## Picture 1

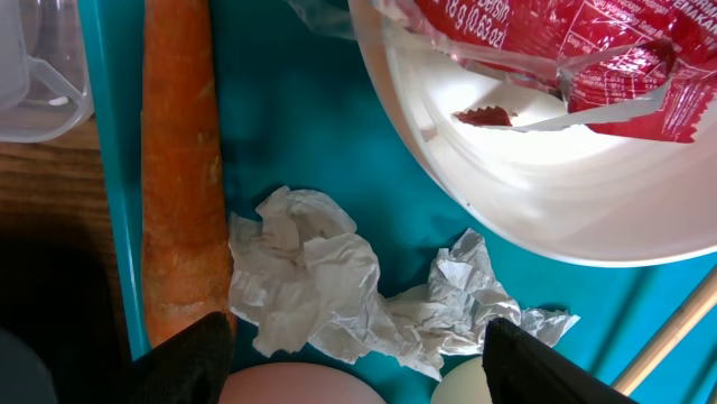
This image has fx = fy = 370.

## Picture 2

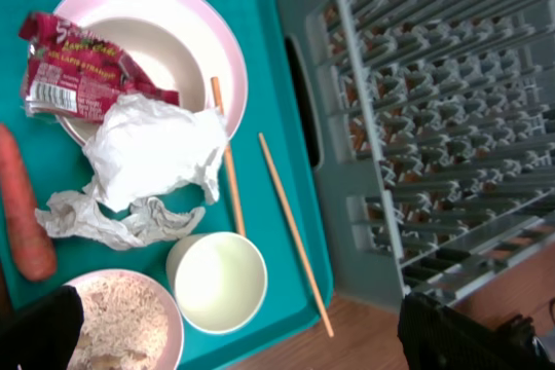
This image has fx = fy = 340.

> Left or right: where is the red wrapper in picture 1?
right
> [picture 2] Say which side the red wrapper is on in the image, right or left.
left
